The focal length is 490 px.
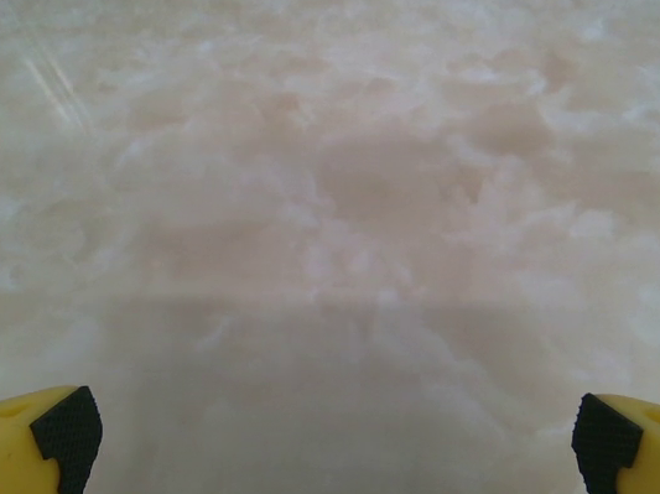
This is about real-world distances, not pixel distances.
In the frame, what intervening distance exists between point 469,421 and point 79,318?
0.143m

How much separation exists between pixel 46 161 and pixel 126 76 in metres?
0.067

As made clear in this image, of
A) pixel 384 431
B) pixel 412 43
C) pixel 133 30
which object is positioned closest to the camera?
pixel 384 431

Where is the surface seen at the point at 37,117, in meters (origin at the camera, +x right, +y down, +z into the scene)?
(-0.150, -0.067, 0.248)

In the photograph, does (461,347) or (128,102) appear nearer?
(461,347)

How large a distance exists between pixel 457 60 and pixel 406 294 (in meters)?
0.147

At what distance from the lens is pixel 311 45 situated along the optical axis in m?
0.272

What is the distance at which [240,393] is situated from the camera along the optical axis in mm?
163

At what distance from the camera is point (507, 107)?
23.6 cm

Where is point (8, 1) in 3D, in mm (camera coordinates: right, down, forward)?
(-211, -161, 314)

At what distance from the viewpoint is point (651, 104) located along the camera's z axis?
0.233m

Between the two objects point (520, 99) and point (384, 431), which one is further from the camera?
point (520, 99)

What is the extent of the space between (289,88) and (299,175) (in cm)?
6.1

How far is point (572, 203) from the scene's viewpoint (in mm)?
201

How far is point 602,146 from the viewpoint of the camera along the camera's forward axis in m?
0.219

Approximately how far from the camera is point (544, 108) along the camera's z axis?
0.235 m

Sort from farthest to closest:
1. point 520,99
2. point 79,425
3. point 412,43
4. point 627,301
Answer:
point 412,43, point 520,99, point 627,301, point 79,425

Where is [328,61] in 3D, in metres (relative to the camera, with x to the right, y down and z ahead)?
(-0.001, -0.101, 0.263)

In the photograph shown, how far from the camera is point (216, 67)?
0.264 meters

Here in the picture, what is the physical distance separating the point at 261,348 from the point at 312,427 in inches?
1.29

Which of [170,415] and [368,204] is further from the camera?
[368,204]

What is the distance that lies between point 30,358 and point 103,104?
0.138 meters

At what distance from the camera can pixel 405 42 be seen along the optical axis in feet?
0.885
